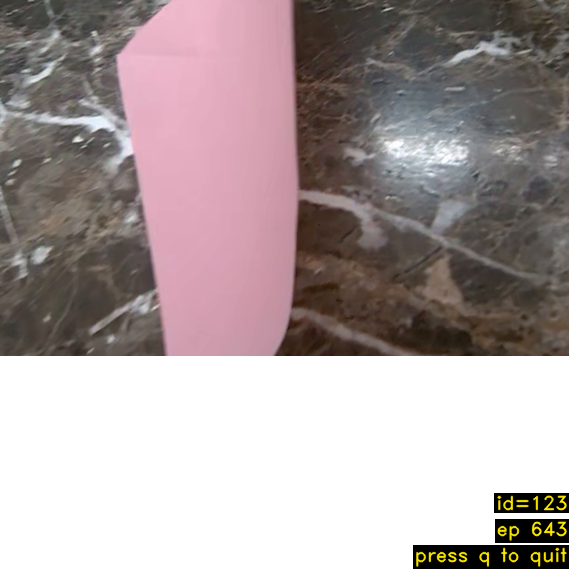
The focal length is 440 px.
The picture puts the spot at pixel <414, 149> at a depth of 7.0 inches.
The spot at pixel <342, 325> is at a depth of 6.4 inches.
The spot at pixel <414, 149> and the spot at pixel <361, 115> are 1.1 inches apart.
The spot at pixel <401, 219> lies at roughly 6.7 inches from the camera.
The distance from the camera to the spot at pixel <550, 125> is 6.5 inches.
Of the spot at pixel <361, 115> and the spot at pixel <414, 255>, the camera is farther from the spot at pixel <361, 115>.
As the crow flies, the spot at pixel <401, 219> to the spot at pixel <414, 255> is 0.5 inches.
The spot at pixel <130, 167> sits 8.6 inches from the camera.
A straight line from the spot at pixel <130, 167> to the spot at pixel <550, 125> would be 7.4 inches long.
